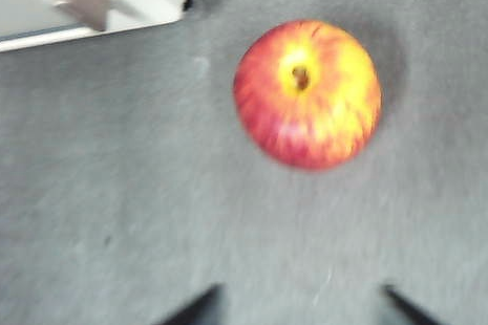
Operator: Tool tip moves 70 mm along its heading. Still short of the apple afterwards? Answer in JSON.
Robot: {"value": true}
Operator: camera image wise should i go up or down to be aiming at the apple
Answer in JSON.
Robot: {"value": "up"}
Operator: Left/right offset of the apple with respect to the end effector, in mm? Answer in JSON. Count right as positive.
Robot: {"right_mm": 3}
